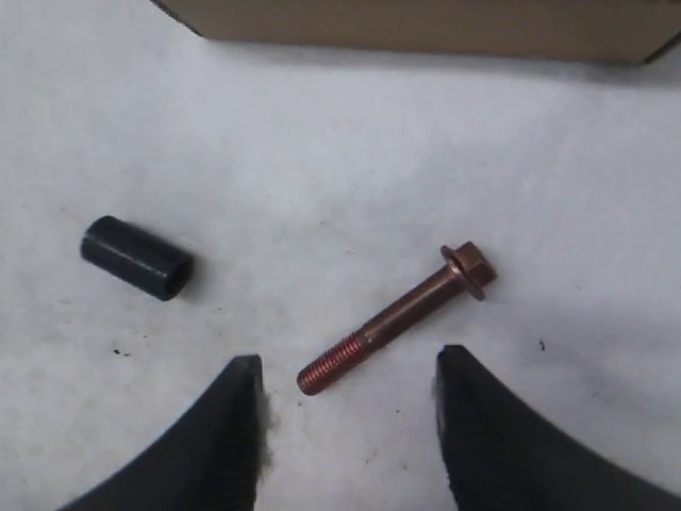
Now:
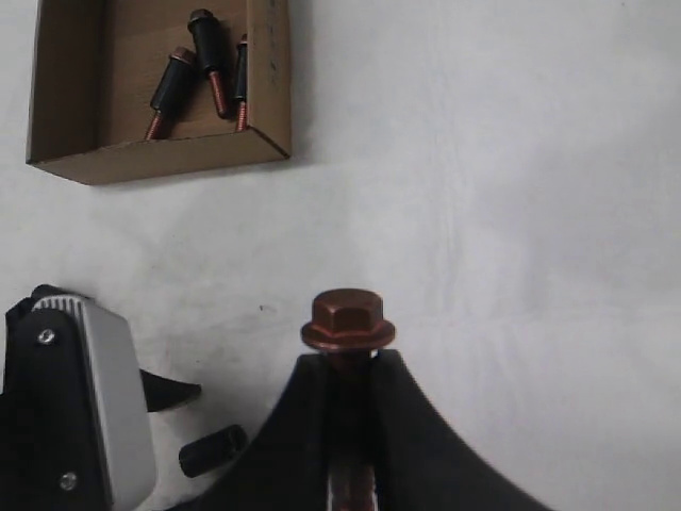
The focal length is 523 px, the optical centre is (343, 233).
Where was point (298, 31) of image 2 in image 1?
out of view
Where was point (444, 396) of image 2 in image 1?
out of view
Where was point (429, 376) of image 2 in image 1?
out of view
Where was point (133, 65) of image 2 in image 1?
out of view
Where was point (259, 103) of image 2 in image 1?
out of view
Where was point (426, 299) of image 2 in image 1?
out of view
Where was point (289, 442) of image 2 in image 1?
on the gripper
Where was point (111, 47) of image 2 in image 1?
out of view
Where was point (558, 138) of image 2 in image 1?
out of view
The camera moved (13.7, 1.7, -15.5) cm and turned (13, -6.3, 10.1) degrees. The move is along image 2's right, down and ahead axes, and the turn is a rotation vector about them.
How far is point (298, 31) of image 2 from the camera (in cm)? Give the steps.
Match in image 1: out of view, so can't triangulate
Depth ≈ 32.5 cm
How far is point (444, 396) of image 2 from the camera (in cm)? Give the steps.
Match in image 1: out of view, so can't triangulate
Depth ≈ 26.6 cm
